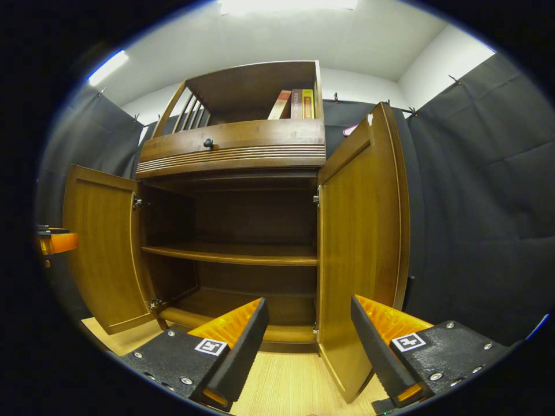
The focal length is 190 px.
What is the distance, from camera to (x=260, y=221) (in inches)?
31.12

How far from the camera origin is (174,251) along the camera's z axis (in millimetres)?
438

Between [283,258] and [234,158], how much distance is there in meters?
0.272

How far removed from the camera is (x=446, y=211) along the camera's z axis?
2.069 feet

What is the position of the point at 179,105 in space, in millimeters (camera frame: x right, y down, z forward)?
(-922, -1036, 1256)

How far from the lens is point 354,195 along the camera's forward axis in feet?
0.644

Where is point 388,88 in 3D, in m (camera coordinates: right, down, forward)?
(1.305, -1.727, 1.534)

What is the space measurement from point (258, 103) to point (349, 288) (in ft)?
3.091

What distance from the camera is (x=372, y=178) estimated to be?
0.483 feet

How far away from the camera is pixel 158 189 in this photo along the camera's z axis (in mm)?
532

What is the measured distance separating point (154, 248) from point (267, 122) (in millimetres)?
488

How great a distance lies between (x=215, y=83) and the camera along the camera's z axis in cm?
60.3

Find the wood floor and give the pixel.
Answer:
[288, 387]

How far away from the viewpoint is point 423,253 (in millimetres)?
747

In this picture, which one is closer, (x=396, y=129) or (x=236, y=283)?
(x=396, y=129)

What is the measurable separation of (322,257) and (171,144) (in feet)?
1.597

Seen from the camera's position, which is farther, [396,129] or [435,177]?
[435,177]

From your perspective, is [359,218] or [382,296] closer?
[382,296]
